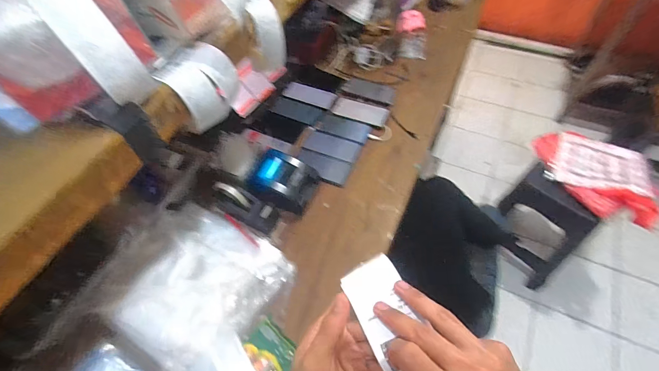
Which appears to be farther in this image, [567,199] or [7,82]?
[567,199]

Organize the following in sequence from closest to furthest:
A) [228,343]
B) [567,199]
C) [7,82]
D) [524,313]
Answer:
[7,82] → [228,343] → [567,199] → [524,313]

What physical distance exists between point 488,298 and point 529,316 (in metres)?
0.429

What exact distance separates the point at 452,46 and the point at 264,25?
973 mm

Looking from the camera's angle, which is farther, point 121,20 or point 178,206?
point 178,206

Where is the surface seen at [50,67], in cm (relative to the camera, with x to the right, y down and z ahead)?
(-34.5, -14.6, 40.3)

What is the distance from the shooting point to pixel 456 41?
4.289 feet

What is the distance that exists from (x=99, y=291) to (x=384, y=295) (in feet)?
2.011

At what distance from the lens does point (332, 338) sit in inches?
10.89

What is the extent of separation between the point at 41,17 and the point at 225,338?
0.551 m

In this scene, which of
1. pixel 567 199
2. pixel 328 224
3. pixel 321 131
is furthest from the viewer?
pixel 567 199

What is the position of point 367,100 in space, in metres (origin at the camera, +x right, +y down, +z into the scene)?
(0.118, -0.263, 1.008)

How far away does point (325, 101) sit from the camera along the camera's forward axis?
1.011m

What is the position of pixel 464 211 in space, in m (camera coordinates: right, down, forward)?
(0.452, 0.086, 1.090)

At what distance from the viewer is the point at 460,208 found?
1.097 meters

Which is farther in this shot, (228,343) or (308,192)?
(308,192)

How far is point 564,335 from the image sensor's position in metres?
1.299

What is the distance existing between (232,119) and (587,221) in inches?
47.44

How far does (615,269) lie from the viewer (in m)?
1.438

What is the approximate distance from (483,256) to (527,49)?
1609mm

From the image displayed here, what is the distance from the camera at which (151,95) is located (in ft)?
1.532

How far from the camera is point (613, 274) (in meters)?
1.445

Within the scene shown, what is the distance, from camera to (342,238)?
2.467 feet
